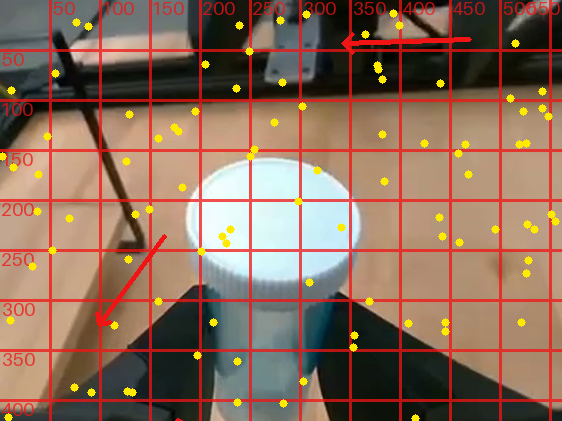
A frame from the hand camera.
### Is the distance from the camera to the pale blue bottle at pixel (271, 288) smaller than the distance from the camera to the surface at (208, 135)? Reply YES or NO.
YES

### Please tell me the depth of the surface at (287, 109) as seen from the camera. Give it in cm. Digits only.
50.0

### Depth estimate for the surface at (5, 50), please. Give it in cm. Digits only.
272.5

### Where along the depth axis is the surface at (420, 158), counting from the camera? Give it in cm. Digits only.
43.0

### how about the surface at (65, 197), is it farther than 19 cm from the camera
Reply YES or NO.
YES

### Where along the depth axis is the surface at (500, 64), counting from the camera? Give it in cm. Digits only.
47.6

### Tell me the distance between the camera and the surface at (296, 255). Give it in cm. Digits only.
6.4

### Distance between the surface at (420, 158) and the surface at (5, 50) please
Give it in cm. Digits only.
301.8

